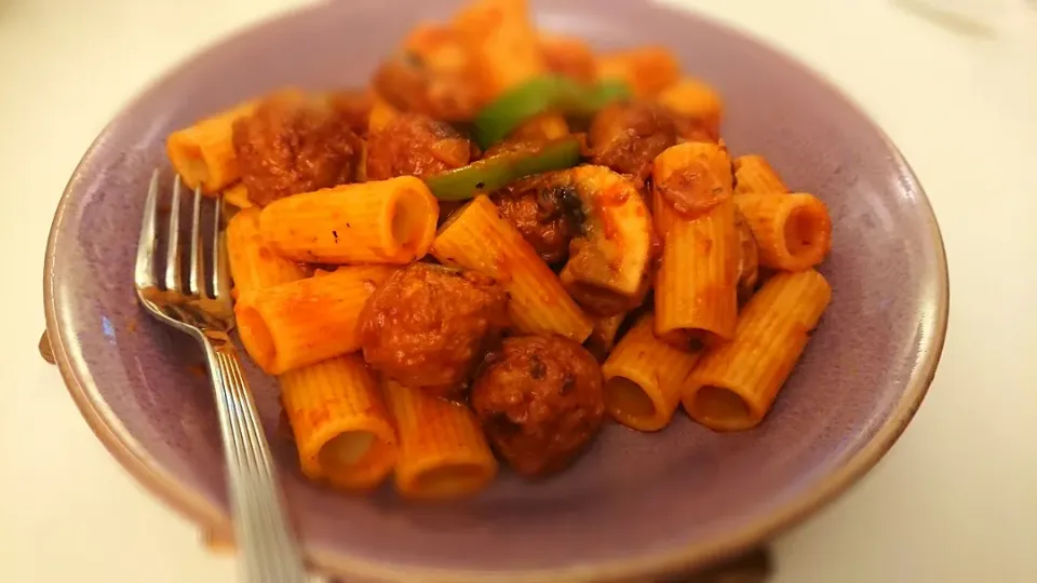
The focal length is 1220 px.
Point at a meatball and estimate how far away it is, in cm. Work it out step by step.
Pixel: (431, 325)
Edges: (362, 347), (507, 301)
Size in the image = √((507 − 362)² + (347 − 301)²) = 152 px
Real size ≈ 3.1 cm
Depth = focal length × real size / size in the image = 1220 × 3.1 / 152 = 24.9 cm
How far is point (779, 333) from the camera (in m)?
0.26
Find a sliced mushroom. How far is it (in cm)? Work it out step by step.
Pixel: (608, 242)
Edges: (604, 166), (611, 314)
Size in the image = √((611 − 604)² + (314 − 166)²) = 148 px
Real size ≈ 3.2 cm
Depth = focal length × real size / size in the image = 1220 × 3.2 / 148 = 26.4 cm
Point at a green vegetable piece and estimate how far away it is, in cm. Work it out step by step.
Pixel: (503, 170)
Edges: (429, 189), (579, 148)
Size in the image = √((579 − 429)² + (189 − 148)²) = 156 px
Real size ≈ 3.4 cm
Depth = focal length × real size / size in the image = 1220 × 3.4 / 156 = 26.6 cm
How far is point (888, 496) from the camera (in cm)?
26.9
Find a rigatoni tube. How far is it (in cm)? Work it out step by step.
Pixel: (696, 244)
Edges: (691, 143), (698, 341)
Size in the image = √((698 − 691)² + (341 − 143)²) = 198 px
Real size ≈ 4.3 cm
Depth = focal length × real size / size in the image = 1220 × 4.3 / 198 = 26.5 cm
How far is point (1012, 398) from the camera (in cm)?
28.8
